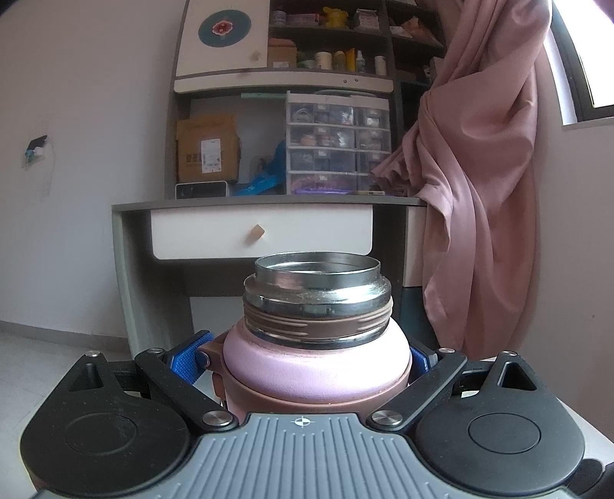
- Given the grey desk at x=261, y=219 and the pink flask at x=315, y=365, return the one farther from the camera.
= grey desk
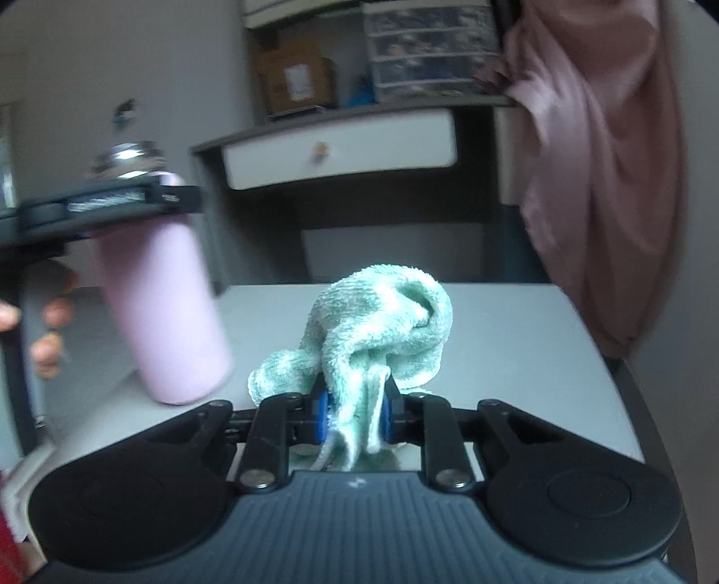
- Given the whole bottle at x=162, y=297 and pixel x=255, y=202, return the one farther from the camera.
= pixel x=255, y=202
